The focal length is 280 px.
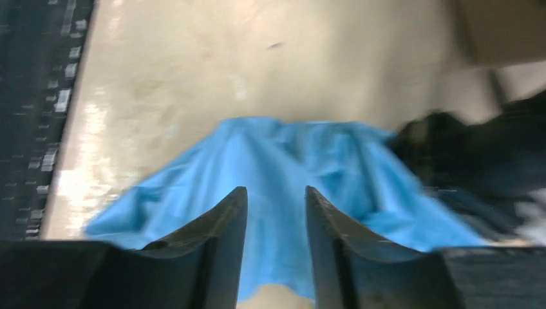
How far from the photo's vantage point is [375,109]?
0.29 m

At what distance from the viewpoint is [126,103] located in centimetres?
22.1

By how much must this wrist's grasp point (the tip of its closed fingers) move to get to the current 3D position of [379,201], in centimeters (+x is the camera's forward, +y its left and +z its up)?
(4.5, -7.2, -0.4)

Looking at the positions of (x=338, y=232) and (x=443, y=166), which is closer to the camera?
(x=338, y=232)

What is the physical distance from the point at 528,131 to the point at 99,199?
300mm

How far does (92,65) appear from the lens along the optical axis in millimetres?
211

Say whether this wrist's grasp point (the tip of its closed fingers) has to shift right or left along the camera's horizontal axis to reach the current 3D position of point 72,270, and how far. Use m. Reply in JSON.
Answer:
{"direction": "left", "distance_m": 0.022}

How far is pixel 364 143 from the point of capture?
7.92 inches

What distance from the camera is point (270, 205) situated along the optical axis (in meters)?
0.19

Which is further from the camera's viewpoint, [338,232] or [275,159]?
[275,159]

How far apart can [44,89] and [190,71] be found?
0.10m

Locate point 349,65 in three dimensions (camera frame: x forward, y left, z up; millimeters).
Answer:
(274, -70, 91)

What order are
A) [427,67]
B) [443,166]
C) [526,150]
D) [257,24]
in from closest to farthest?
1. [526,150]
2. [443,166]
3. [257,24]
4. [427,67]

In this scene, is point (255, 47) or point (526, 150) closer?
point (526, 150)

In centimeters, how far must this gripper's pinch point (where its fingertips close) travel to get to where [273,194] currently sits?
4.4

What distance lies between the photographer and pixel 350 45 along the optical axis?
0.27 meters

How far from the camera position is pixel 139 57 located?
22.0cm

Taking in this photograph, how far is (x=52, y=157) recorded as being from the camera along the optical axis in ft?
0.68

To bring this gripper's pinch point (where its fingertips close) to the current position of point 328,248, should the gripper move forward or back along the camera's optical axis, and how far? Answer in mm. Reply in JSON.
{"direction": "back", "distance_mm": 64}

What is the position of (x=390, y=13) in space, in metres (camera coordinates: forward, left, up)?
(0.281, -0.113, 0.146)

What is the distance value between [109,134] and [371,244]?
0.717 ft

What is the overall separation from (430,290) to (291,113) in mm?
236

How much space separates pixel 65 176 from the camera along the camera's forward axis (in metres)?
0.21

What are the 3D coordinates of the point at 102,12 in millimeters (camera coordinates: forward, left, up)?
(209, 133, 110)

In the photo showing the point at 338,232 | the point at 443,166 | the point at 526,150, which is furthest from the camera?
the point at 443,166

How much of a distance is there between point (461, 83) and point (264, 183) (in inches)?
10.75

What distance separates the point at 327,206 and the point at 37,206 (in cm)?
22.2
